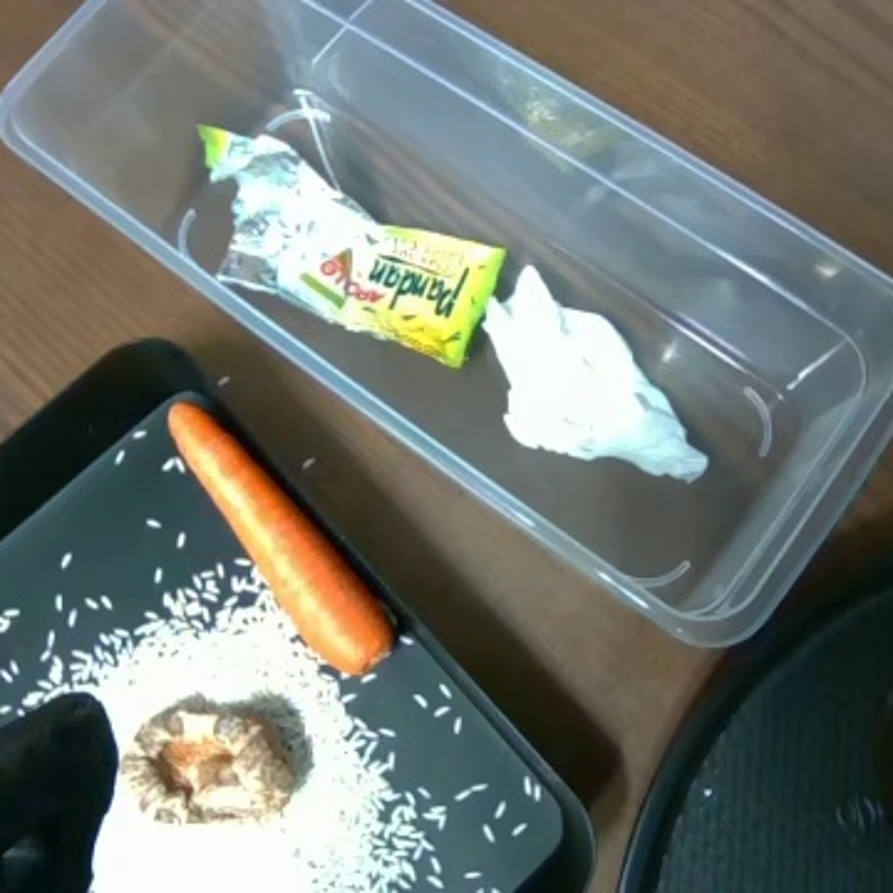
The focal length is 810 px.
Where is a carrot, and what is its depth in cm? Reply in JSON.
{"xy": [331, 606], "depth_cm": 31.1}
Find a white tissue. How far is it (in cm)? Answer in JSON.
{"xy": [591, 410], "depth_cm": 31.8}
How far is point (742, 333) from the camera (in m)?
0.348
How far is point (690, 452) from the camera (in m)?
0.321
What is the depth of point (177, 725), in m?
0.308
